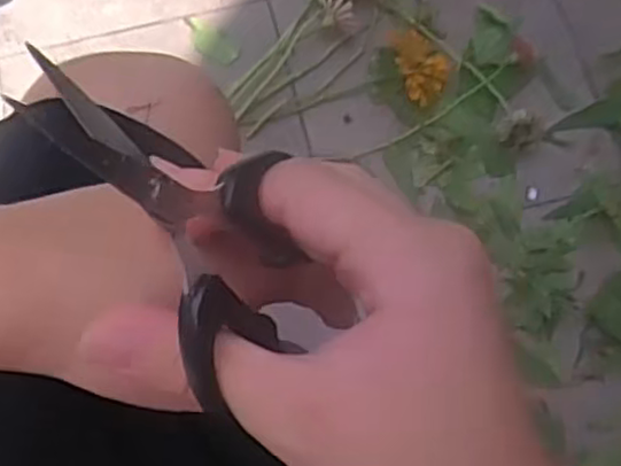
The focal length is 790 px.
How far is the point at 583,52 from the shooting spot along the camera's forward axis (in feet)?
3.00

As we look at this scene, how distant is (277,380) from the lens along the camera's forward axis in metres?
0.20

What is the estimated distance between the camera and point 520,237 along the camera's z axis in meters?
0.83

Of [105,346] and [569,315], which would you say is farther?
[569,315]

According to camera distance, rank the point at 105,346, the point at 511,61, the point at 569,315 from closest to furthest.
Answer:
the point at 105,346
the point at 569,315
the point at 511,61

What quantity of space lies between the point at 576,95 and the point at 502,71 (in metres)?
0.09

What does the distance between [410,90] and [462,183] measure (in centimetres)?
11.2

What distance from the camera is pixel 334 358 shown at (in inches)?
7.81

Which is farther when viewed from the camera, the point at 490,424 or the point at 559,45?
the point at 559,45

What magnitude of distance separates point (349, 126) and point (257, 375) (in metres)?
0.68

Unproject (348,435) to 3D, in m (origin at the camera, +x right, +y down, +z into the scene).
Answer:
(0.009, 0.049, 0.192)

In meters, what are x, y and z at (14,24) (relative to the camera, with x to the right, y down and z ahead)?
(-0.336, -0.237, 0.885)

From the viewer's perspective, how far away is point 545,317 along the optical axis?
79.3cm

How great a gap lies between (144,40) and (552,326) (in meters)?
0.53

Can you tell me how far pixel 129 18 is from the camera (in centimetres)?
89.7

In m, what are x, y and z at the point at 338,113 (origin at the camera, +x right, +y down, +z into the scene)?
(0.030, -0.130, 0.866)

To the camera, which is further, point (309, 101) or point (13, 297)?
point (309, 101)

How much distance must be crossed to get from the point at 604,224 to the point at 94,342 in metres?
0.73

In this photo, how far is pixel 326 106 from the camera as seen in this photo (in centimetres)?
86.7

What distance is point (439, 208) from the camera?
32.78 inches

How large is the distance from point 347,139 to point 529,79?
21.5 centimetres

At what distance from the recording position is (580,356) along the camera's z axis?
2.582 feet

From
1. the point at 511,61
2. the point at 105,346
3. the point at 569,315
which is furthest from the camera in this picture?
the point at 511,61
